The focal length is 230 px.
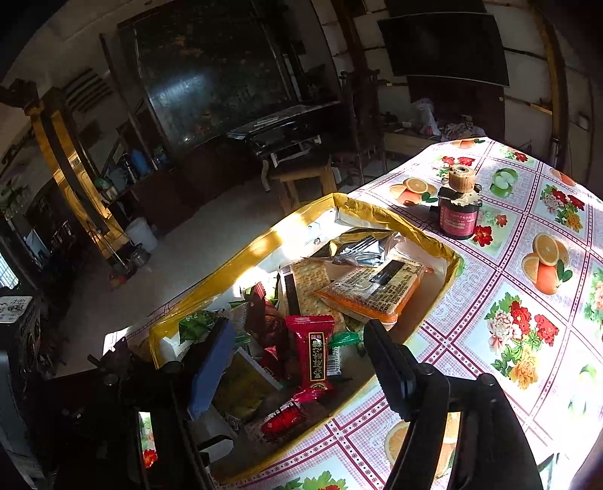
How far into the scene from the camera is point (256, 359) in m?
0.18

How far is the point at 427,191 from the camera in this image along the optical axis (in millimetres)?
333

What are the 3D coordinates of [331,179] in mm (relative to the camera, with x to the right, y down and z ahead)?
(215, -520, 1420)

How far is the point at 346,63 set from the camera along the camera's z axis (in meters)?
2.02

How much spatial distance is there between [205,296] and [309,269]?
4.95 inches

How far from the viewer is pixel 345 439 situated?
14.0 centimetres

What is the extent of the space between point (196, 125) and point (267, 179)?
1204mm

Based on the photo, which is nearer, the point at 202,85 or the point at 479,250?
the point at 479,250

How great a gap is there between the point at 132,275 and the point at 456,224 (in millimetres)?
2740

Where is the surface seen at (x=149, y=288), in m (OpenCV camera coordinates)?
(-1.342, 0.258, 1.771)

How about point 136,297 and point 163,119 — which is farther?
point 163,119

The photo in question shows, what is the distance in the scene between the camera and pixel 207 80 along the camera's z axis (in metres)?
2.03

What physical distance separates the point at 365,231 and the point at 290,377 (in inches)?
6.37

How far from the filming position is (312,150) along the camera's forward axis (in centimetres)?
161.3

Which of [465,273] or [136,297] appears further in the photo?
[136,297]

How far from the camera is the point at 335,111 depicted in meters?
1.49

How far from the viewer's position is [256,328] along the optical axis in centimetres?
18.5

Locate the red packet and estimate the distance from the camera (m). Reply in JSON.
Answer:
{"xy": [315, 354], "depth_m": 0.155}
